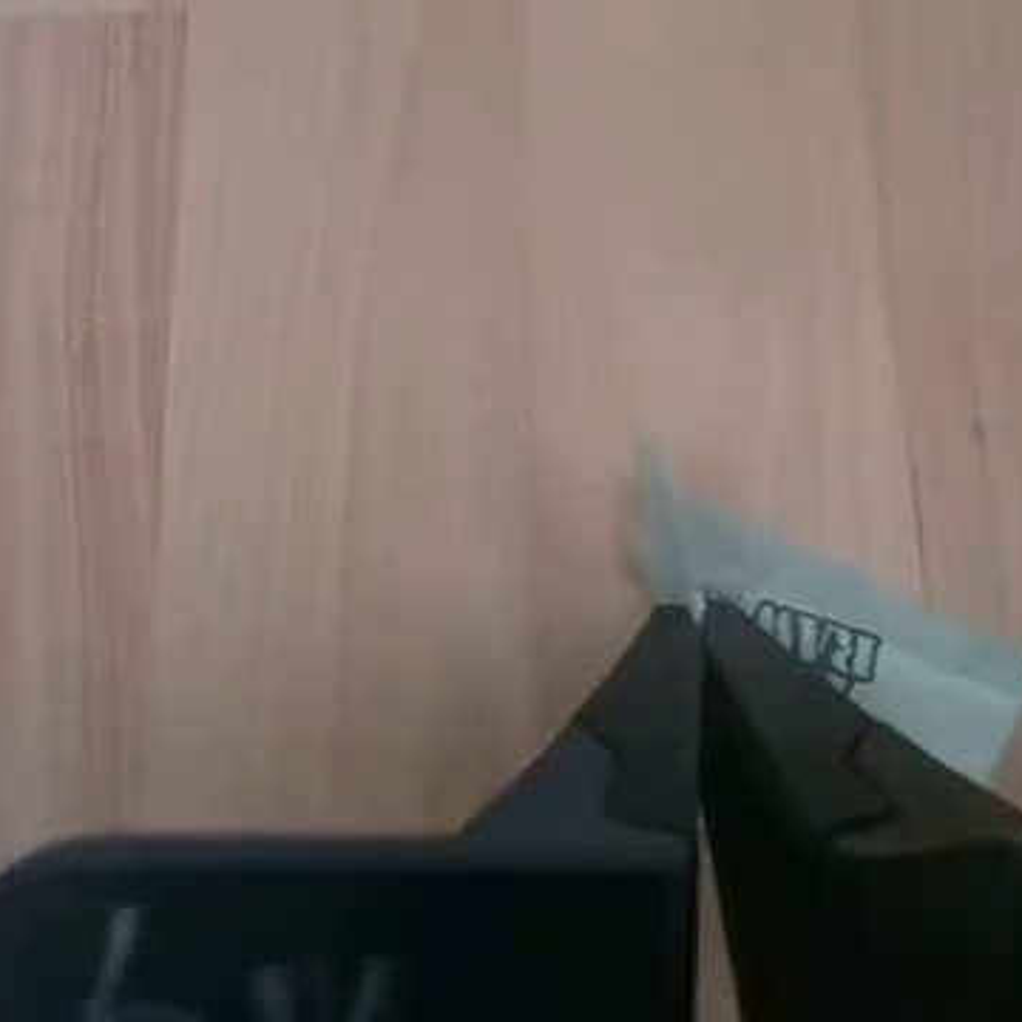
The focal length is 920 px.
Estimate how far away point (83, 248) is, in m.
0.12
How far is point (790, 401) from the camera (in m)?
0.11
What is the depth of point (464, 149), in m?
0.12
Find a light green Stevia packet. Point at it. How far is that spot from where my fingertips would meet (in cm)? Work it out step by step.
Where the fingertips would meet: pixel (693, 668), depth ≈ 10.9 cm
Light green Stevia packet: pixel (935, 679), depth ≈ 10.6 cm
Ahead = object depth - fingertip depth = 10.6 - 10.9 = -0.3 cm
Right of the fingertips ≈ 2.8 cm
Down from the fingertips ≈ 0.1 cm
Distance = √(ahead² + right² + down²) = √((-0.3)² + 2.8² + 0.1²) = 2.8 cm
